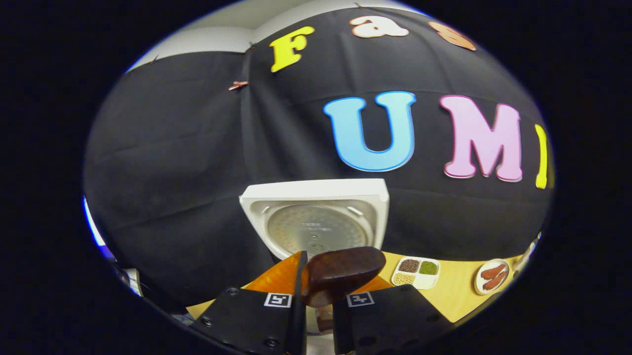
[request] Compute the depth of the spot at pixel (229, 200) in camera coordinates. Report lengths in centimetres.
[reply] It's about 81.4 cm away.
[request] Compute the depth of the spot at pixel (287, 81) in camera coordinates. Report lengths in centimetres.
[reply] It's about 60.5 cm away.
[request] Compute the depth of the spot at pixel (273, 130) in camera coordinates. Report lengths in centimetres.
[reply] It's about 70.1 cm away.
[request] Compute the depth of the spot at pixel (275, 253) in camera coordinates. Report lengths in centimetres.
[reply] It's about 31.0 cm away.
